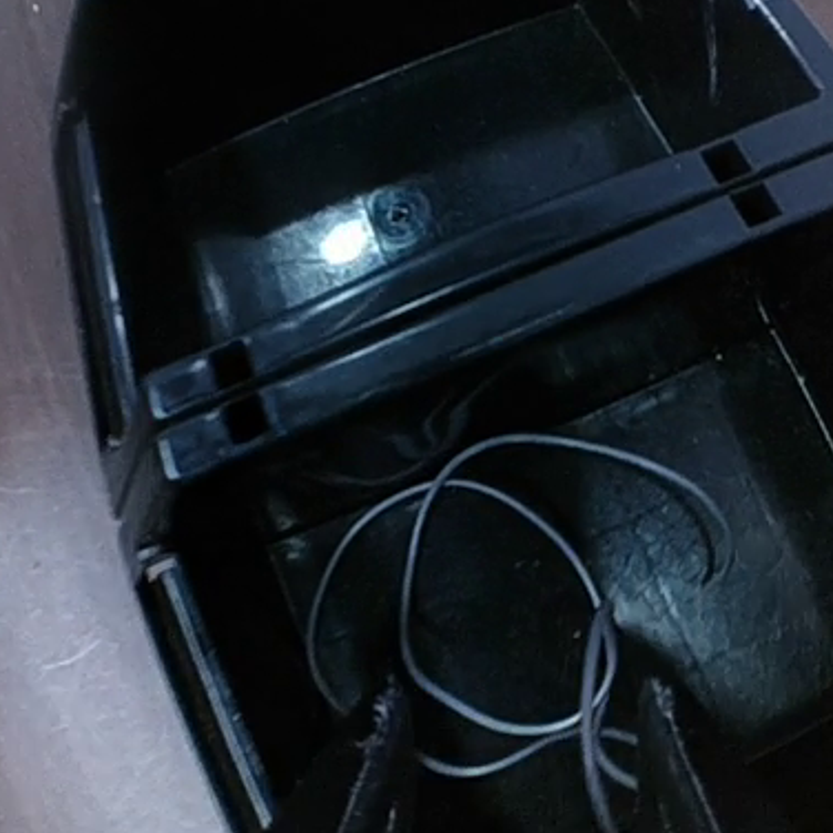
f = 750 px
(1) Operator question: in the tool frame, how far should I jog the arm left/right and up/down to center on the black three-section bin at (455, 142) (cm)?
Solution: left by 1.9 centimeters / up by 4.6 centimeters
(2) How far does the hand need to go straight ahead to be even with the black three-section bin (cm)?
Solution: 15.5 centimeters
